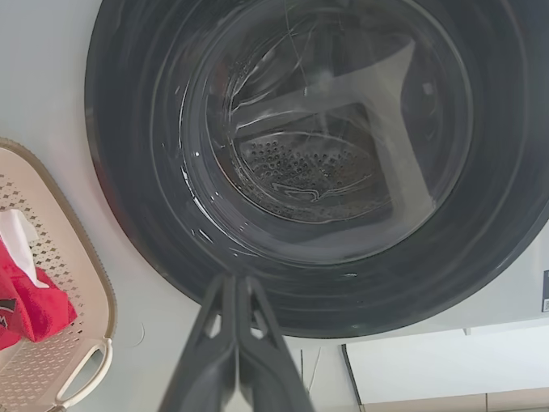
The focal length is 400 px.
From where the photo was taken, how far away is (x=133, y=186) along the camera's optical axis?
40.0 centimetres

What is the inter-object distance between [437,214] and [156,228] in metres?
0.296

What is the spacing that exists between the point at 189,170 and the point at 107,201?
102 millimetres

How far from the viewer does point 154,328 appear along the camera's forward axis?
20.22 inches

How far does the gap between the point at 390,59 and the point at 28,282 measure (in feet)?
1.447

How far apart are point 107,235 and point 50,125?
136 mm

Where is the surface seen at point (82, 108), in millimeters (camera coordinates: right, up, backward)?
(-196, 99, -394)

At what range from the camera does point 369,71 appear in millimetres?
424

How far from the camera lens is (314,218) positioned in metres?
0.484

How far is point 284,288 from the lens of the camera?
0.464 metres

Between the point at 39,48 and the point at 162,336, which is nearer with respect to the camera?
the point at 39,48

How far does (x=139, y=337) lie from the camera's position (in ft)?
1.707

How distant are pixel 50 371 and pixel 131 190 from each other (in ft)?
0.803

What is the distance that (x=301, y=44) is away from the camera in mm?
420

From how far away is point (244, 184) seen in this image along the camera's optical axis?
1.583 feet

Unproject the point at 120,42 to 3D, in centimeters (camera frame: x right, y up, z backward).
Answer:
(-13.7, 14.5, -35.1)

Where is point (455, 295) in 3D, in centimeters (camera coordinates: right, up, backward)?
(18.7, -9.4, -42.7)

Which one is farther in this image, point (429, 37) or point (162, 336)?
point (162, 336)

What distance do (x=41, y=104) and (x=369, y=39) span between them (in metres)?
0.331

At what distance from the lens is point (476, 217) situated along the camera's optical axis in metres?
0.412
